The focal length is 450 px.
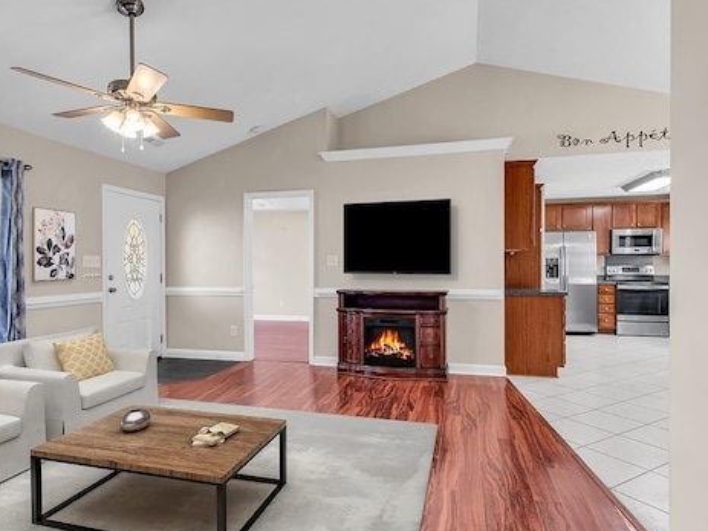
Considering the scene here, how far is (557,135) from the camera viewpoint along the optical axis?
219 inches

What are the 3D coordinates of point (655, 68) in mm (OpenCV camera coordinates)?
(3162, -2073, 4836)

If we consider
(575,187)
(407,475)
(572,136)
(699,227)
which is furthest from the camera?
(575,187)

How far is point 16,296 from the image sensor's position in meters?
3.73

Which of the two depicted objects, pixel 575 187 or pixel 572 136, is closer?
pixel 572 136

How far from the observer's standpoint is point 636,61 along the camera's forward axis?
4815 millimetres

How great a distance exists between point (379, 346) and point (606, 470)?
2.69 metres

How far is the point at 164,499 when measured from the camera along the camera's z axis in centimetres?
234

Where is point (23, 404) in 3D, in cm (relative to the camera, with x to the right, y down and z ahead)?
(-201, 85, 266)

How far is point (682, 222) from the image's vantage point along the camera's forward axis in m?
1.87

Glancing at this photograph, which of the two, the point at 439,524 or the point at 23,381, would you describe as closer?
the point at 439,524

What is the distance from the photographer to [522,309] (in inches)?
204

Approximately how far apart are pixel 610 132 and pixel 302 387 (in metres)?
4.65

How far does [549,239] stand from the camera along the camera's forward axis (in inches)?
327

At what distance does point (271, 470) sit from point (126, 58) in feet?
10.5

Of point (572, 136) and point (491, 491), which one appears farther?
point (572, 136)

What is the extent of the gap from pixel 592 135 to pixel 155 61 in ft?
15.9

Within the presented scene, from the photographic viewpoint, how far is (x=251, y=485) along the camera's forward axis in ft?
8.24

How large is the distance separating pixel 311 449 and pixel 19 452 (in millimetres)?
1761

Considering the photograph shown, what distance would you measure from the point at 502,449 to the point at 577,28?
398cm

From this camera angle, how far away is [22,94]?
348cm

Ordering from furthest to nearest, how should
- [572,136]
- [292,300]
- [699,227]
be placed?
[292,300] → [572,136] → [699,227]

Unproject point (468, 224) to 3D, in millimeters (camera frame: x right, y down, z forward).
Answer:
(1305, -470, 5176)
